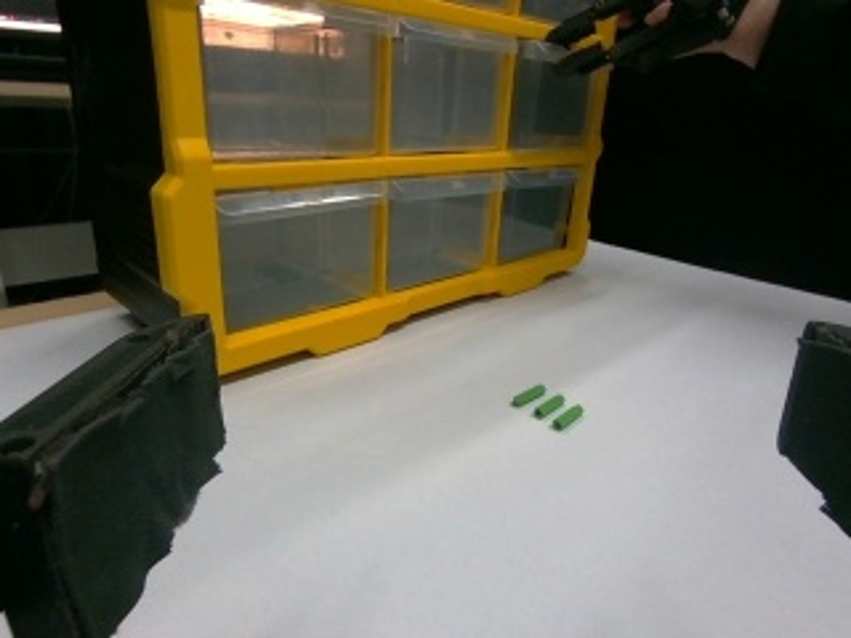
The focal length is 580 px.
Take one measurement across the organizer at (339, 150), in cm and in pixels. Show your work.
Actual size ≈ 41.3 cm
Edge pixels: (81, 187), (589, 187)
Size in the image = 589 − 81 = 508 px
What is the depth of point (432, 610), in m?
0.197
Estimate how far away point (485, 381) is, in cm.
35.4
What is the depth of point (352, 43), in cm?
33.2
